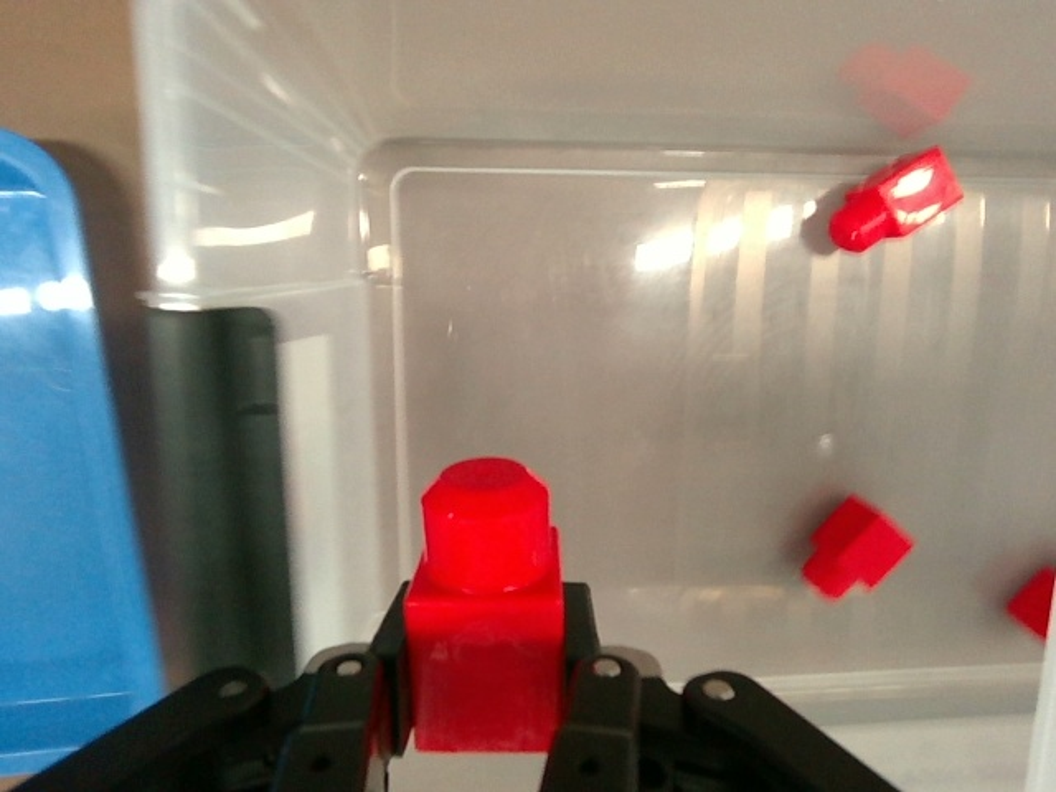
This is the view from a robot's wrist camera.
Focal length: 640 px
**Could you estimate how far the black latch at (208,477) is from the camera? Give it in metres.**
0.178

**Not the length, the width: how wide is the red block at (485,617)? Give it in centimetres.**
3.1

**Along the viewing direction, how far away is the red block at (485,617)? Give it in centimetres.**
12.4

